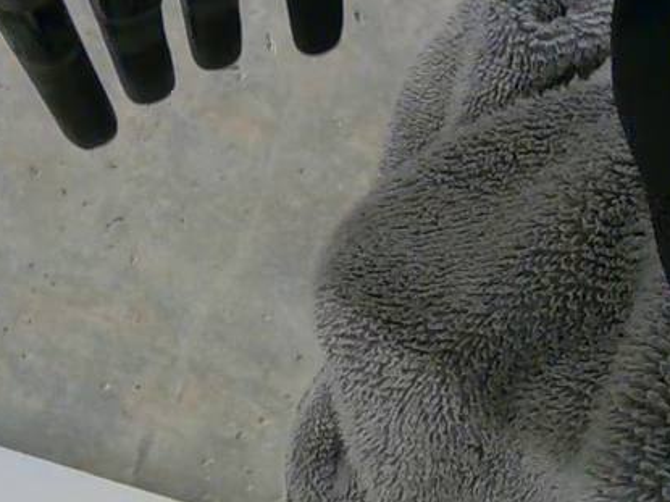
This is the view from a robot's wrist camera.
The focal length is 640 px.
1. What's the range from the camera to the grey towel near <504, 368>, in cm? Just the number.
13.1
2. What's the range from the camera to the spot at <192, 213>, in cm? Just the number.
43.1
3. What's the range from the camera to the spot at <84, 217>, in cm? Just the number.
42.0
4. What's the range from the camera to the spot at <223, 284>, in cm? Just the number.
43.3
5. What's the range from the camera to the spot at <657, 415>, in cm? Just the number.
9.8
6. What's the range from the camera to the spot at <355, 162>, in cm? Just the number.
44.9
